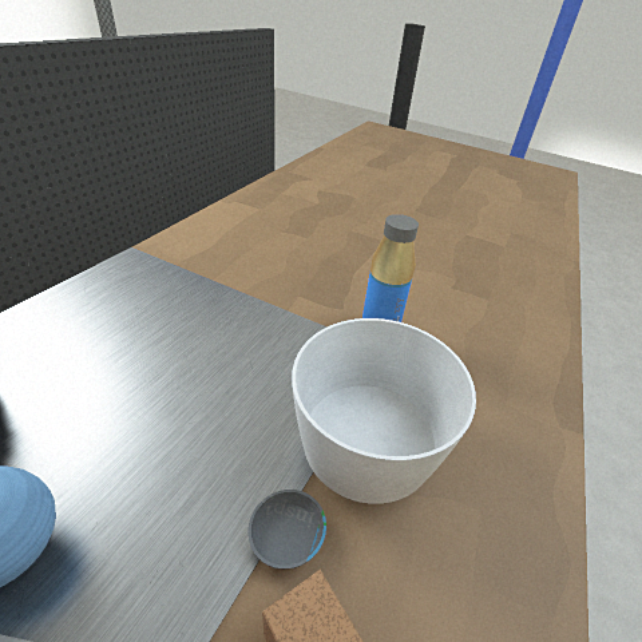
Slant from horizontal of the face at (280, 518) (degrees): 0
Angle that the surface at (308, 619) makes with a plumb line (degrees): 90
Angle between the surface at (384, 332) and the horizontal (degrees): 84
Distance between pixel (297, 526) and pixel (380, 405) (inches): 4.9
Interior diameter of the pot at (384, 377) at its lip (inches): 5.0
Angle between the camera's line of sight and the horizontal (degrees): 40
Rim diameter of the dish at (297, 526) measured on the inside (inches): 1.9
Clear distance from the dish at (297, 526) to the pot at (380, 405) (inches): 0.6
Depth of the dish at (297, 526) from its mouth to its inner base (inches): 0.3
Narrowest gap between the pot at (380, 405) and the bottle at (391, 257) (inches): 2.1
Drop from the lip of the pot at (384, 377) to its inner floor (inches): 2.8
